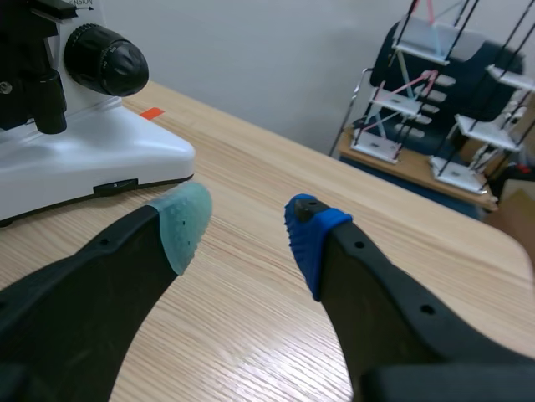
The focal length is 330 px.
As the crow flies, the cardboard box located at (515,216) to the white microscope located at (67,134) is 1.272 m.
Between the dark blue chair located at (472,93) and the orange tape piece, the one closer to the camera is the orange tape piece.
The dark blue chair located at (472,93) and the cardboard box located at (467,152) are 0.203 m apart.
